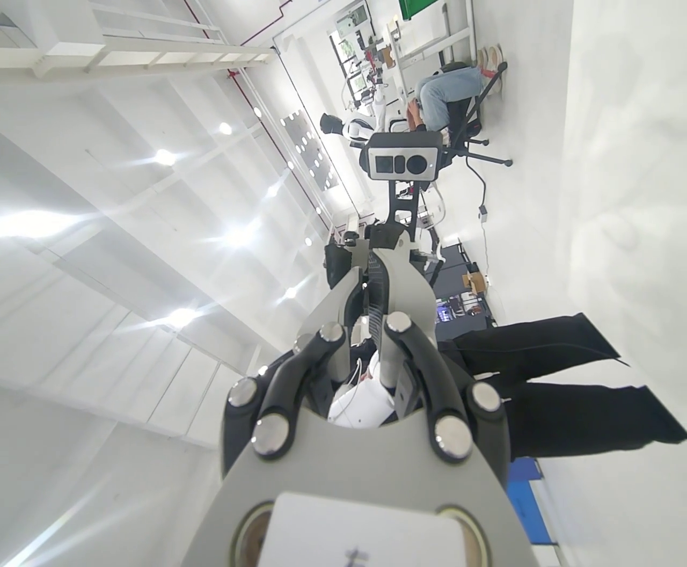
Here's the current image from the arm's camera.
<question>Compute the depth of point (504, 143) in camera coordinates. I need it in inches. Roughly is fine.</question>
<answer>76 in</answer>
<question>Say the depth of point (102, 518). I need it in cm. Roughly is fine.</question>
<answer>205 cm</answer>
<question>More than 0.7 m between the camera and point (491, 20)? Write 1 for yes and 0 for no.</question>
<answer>1</answer>
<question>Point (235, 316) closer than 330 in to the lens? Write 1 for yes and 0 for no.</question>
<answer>1</answer>
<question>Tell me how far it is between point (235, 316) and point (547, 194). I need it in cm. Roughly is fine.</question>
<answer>400 cm</answer>
